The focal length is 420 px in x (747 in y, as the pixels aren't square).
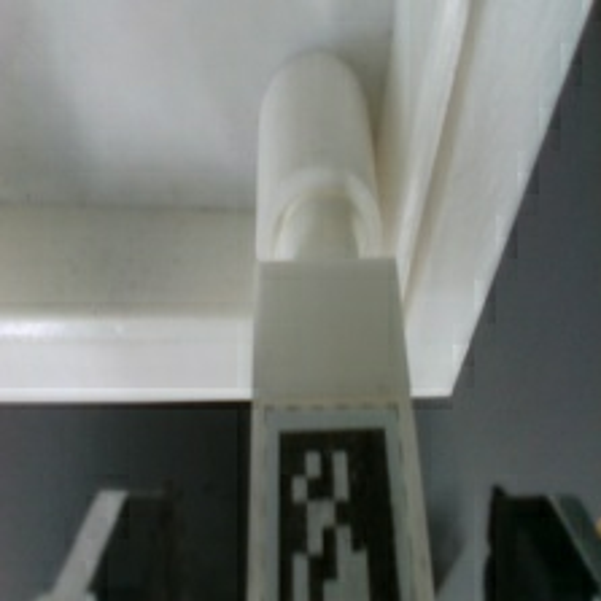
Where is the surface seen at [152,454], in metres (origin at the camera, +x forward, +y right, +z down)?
(0.225, -0.077, 0.045)

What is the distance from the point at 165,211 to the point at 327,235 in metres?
0.066

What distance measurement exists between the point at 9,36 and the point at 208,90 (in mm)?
50

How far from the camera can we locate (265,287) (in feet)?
0.258

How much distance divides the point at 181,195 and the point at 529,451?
203 millimetres

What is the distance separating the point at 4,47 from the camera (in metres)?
0.111

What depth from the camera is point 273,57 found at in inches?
4.47

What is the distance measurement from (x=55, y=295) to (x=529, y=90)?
0.127 m

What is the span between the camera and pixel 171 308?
0.125 metres

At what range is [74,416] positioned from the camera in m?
0.204

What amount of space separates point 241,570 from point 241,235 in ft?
0.709

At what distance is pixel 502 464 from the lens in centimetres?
24.2

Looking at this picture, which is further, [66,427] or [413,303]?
[66,427]

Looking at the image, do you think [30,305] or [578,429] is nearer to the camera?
[30,305]

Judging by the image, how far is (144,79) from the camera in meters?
0.116

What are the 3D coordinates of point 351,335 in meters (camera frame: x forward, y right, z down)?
(0.077, 0.009, 0.004)

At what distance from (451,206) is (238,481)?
0.172 m

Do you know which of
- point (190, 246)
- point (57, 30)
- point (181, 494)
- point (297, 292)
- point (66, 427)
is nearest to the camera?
point (297, 292)

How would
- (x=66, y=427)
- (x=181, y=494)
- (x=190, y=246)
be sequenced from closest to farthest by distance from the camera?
1. (x=190, y=246)
2. (x=66, y=427)
3. (x=181, y=494)

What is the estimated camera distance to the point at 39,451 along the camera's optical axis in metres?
0.219

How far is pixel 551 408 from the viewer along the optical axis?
0.213 metres

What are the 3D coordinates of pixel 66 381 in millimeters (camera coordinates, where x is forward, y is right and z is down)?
(136, -74, 14)

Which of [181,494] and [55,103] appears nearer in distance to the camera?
[55,103]
